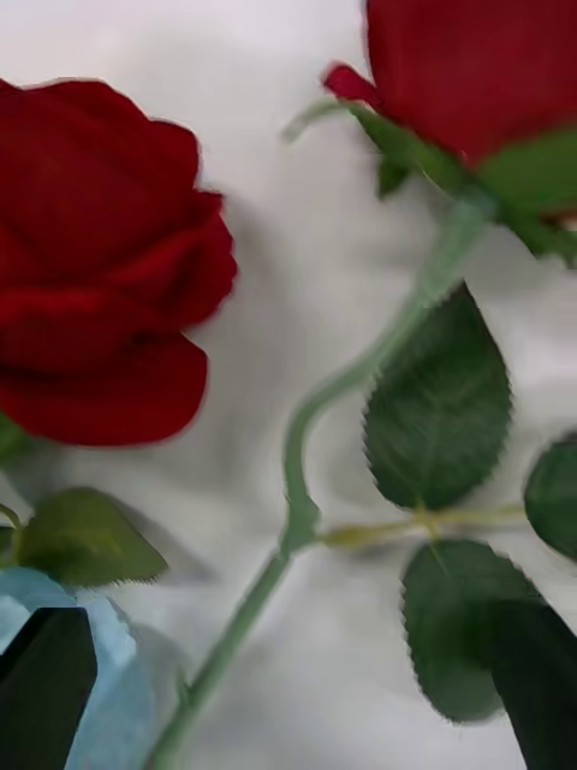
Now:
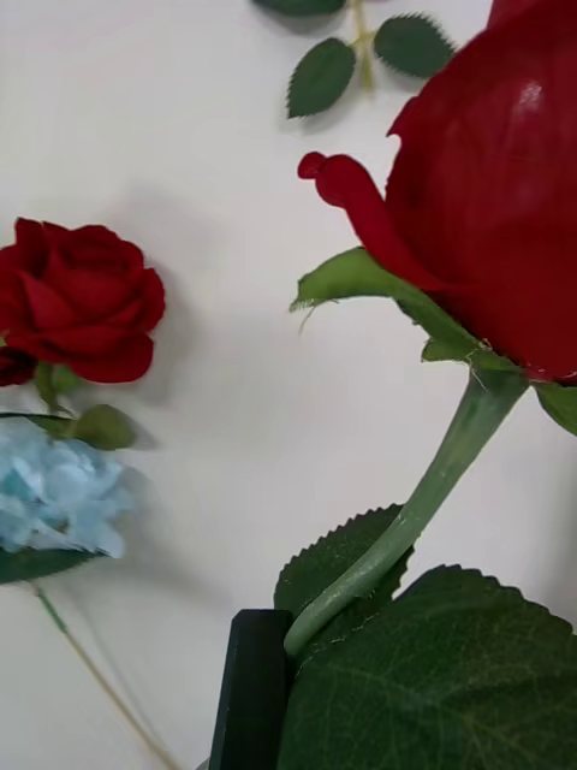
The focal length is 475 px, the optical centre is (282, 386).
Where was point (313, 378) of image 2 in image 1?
out of view
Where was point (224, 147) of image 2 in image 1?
out of view
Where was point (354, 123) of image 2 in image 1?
out of view
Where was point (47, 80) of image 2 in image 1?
out of view
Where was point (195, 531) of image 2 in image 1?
out of view
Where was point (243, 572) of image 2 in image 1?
out of view
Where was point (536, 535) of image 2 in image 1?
out of view
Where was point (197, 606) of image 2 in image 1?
out of view
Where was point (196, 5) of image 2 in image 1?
out of view
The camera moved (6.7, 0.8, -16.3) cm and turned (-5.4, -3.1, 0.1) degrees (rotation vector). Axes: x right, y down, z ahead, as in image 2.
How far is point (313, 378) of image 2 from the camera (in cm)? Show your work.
Same point in image 1: out of view, so can't triangulate
Estimated depth ≈ 27.4 cm
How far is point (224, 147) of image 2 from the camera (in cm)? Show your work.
Same point in image 1: out of view, so can't triangulate
Estimated depth ≈ 27.5 cm
